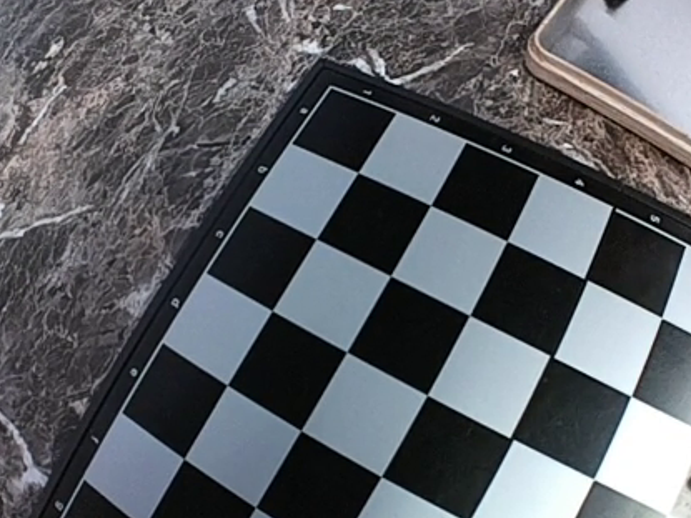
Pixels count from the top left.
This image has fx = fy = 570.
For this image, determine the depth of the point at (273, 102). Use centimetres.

approx. 26.1 centimetres

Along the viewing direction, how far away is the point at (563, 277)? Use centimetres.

approx. 19.6 centimetres

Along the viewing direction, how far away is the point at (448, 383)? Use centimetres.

approx. 18.8 centimetres

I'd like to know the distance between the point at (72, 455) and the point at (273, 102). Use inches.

approx. 7.0 inches

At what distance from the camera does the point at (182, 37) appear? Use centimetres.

approx. 28.7 centimetres

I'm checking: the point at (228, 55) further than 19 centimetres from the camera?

yes

